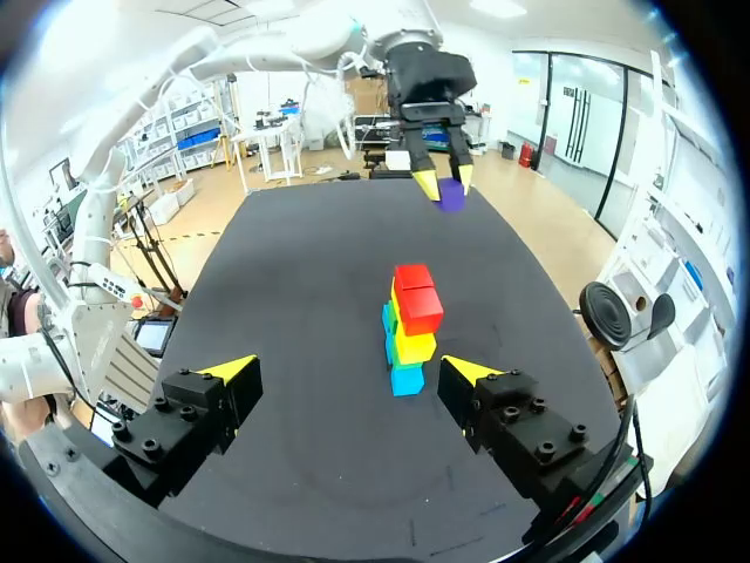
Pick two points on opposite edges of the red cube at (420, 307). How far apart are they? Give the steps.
Physical size ≈ 3.9 cm
Edges: (418, 288), (423, 333)
Apparent size = √((423 − 418)² + (333 − 288)²) = 45 px
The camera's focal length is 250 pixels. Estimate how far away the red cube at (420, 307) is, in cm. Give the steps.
Depth = focal length × physical size / apparent size = 250 × 3.9 / 45 = 21.7 cm
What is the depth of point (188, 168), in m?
3.584
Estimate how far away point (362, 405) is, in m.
0.247
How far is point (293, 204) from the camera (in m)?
0.591
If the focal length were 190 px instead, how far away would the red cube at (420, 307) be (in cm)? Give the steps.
Depth = focal length × physical size / apparent size = 190 × 3.9 / 45 = 16.5 cm
